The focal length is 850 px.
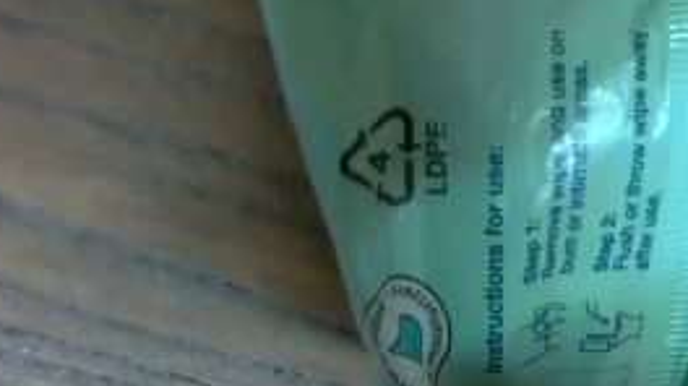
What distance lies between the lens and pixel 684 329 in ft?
0.284

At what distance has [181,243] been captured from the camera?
105 mm

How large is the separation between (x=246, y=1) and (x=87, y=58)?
18 millimetres

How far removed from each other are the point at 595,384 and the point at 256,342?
0.143 feet

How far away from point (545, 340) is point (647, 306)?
0.012m

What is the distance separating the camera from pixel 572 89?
0.077 meters

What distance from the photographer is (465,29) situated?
0.256 feet

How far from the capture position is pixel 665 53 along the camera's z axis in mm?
77

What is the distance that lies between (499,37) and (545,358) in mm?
33

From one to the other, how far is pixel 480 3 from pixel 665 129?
0.022 meters

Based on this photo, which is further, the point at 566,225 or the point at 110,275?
the point at 110,275

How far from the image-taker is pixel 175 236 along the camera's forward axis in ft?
0.344

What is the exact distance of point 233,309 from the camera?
10.8 cm

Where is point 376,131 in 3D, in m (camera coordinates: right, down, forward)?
(0.003, -0.006, 0.082)

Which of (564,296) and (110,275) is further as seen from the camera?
(110,275)

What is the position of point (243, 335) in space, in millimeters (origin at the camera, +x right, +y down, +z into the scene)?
(-12, 17, 109)

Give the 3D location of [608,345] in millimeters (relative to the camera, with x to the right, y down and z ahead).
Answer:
(28, 16, 85)

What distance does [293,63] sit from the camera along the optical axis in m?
0.086

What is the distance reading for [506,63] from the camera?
0.077 meters
